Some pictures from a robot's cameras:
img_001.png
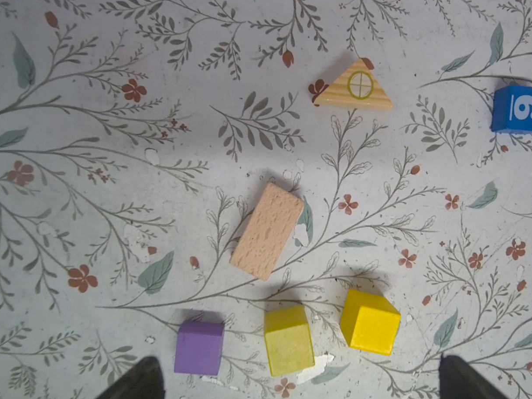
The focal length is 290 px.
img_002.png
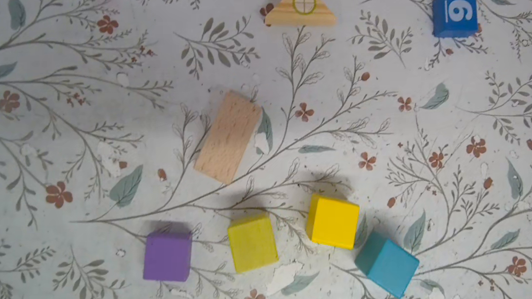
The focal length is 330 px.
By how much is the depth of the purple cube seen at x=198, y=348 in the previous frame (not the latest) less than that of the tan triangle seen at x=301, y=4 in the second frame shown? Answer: 5.4 cm
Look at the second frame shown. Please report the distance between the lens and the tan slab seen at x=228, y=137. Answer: 24.6 cm
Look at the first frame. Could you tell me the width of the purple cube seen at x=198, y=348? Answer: 3.1 cm
